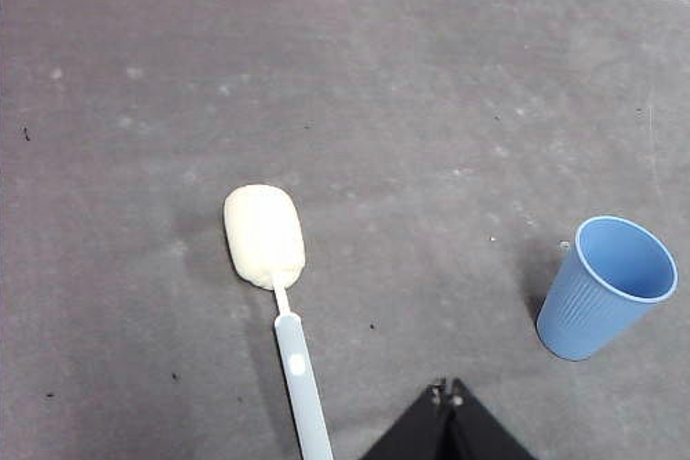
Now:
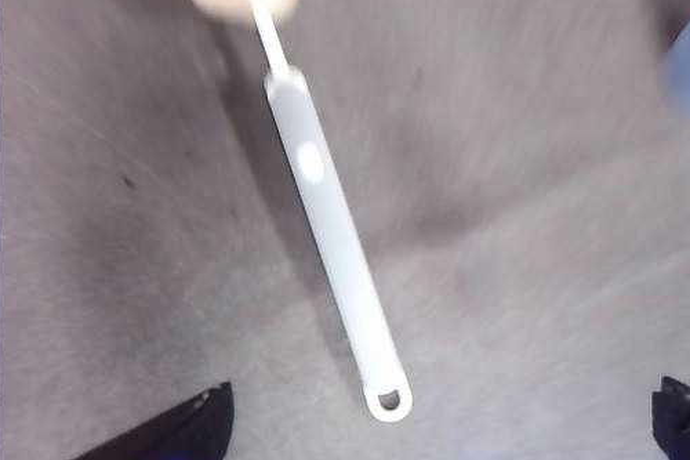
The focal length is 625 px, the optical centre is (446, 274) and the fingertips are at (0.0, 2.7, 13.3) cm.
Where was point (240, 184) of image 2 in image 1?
[247, 382]
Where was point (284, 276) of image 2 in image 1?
[267, 442]
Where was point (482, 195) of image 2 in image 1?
[409, 399]
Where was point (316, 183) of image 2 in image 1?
[299, 376]
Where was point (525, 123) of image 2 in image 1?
[441, 357]
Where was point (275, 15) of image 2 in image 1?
[286, 283]
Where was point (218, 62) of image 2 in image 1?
[245, 311]
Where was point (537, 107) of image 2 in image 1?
[450, 348]
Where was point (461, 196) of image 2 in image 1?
[395, 399]
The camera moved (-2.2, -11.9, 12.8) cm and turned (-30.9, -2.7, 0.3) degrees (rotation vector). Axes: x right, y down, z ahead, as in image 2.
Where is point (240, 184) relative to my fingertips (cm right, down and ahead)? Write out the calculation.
In image 1: (247, 382)
Lens distortion: small
Corrected for the turn = (247, 382) rotated by (30.9, 2.7, -0.3) degrees = (269, 35)
Shift in y = 35 - 184 = -149 px
Pixels from centre = 35 - 274 = -239 px
Depth = (focal length * move down - pixels from centre * move ahead) / shift = (625 * (-11.9) - (-239) * 12.8) / (-149) = (-7437.5 - (-3059.2)) / (-149) = -4378.3 / (-149) = 29.4 cm
Right of the camera = (x - centre x) * depth / focal length = (240 - 446) * 29.4 / 625 = -9.7 cm
Down from the camera = (y - centre y) * depth / focal length = (184 - 274) * 29.4 / 625 = -4.2 cm
From the fingertips = (right, down, depth) - fingertips = (-9.7, -4.2, 29.4) - (0.0, 2.7, 13.3) = (-9.7, -6.9, 16.1) cm
If I closed now, would that point be between the fingertips? no
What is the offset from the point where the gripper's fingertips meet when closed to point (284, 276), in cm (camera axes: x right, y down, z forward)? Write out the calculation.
In image 1: (267, 442)
Lens distortion: small
Corrected for the turn = (267, 442) rotated by (30.9, 2.7, -0.3) degrees = (299, 97)
Shift in y = 97 - 276 = -179 px
Pixels from centre = 97 - 274 = -177 px
Depth = (focal length * move down - pixels from centre * move ahead) / shift = (625 * (-11.9) - (-177) * 12.8) / (-179) = (-7437.5 - (-2265.6)) / (-179) = -5171.9 / (-179) = 28.9 cm
Right of the camera = (x - centre x) * depth / focal length = (284 - 446) * 28.9 / 625 = -7.5 cm
Down from the camera = (y - centre y) * depth / focal length = (276 - 274) * 28.9 / 625 = 0.1 cm
From the fingertips = (right, down, depth) - fingertips = (-7.5, 0.1, 28.9) - (0.0, 2.7, 13.3) = (-7.5, -2.6, 15.6) cm
If I closed now, would that point be between the fingertips? no
